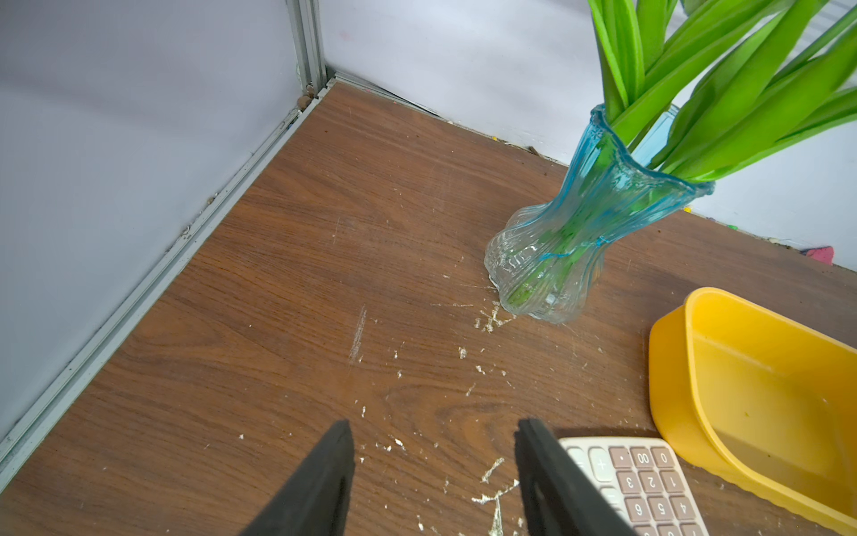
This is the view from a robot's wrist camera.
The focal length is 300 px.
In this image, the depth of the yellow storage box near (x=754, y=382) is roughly 0.334m.
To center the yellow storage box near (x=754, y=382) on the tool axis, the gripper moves 0.362m right and 0.173m down.
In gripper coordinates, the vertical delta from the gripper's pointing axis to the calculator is 0.178m down.
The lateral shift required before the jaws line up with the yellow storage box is 0.362m right.
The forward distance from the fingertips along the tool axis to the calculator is 0.096m.
